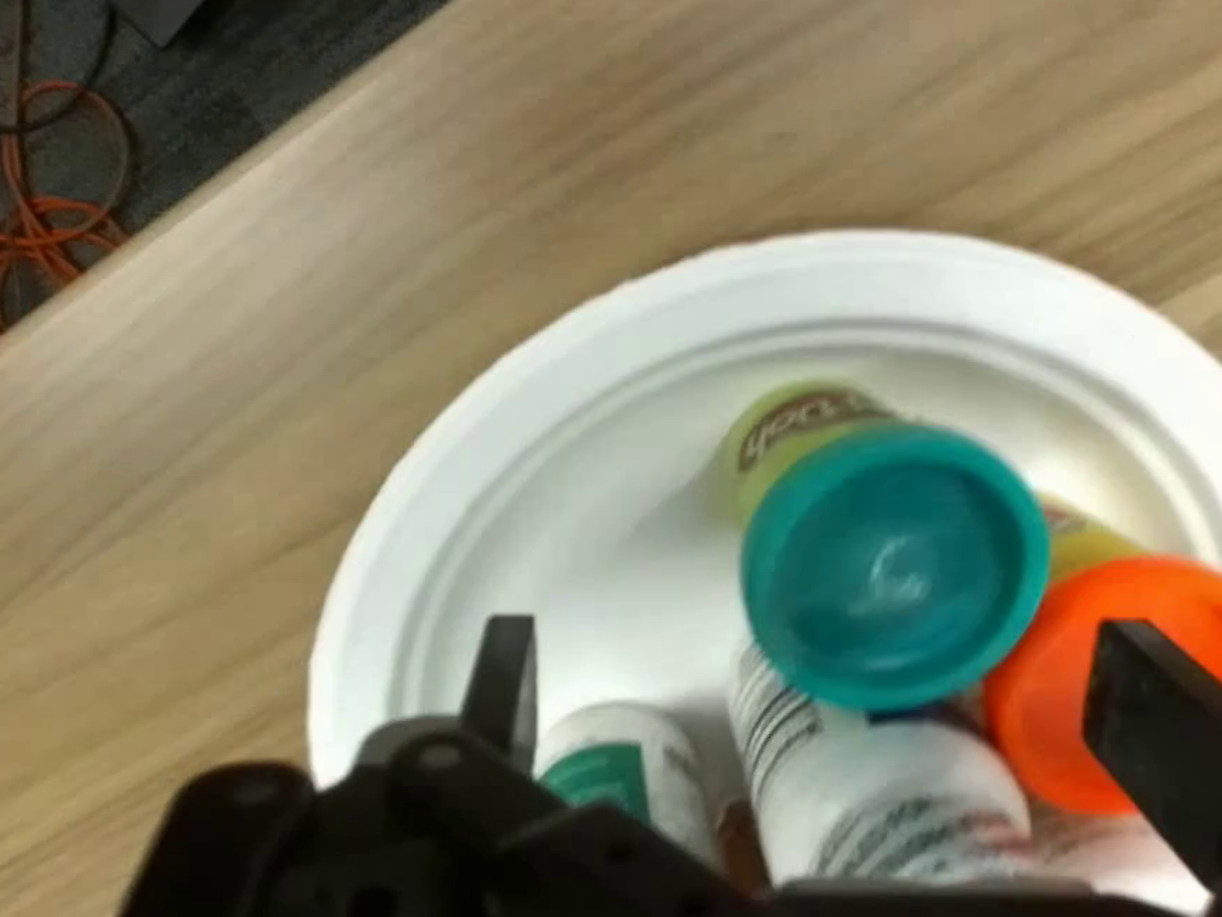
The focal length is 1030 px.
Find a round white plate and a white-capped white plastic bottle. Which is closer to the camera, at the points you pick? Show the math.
Round white plate: at (538, 516), depth ≈ 21.7 cm
White-capped white plastic bottle: at (889, 797), depth ≈ 16.4 cm
Comparison: 16.4 < 21.7
Answer: white-capped white plastic bottle
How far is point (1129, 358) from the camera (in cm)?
19.6
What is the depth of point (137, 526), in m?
0.218
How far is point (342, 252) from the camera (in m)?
0.198
